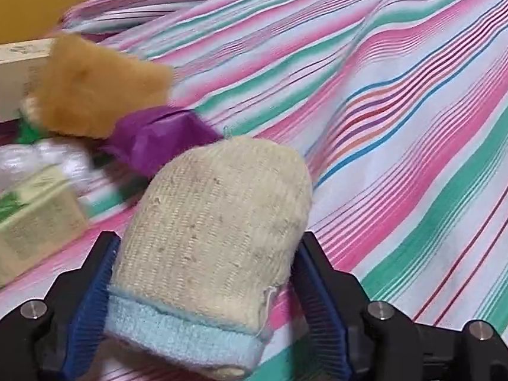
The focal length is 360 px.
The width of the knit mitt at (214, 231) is 4.9 cm.
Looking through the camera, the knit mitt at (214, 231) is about 9.5 cm away.
